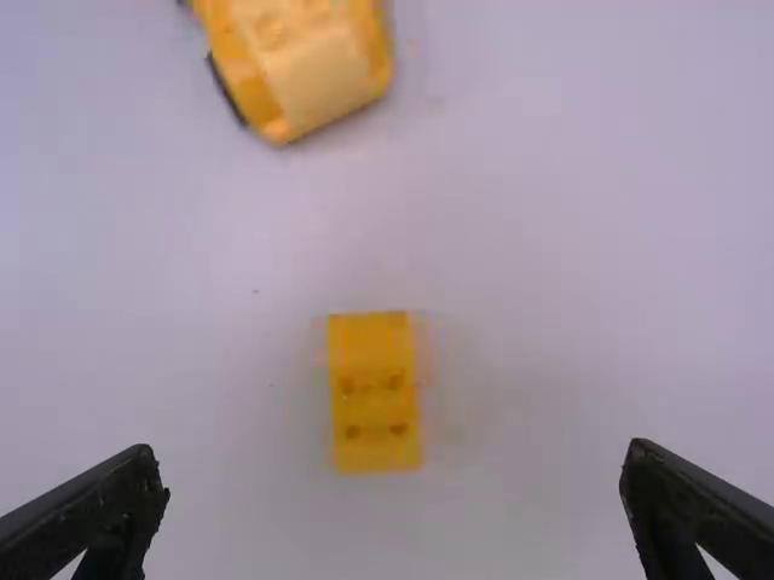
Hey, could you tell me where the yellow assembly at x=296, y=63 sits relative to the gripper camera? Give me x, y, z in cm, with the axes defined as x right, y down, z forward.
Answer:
-2.8, -7.2, 14.6
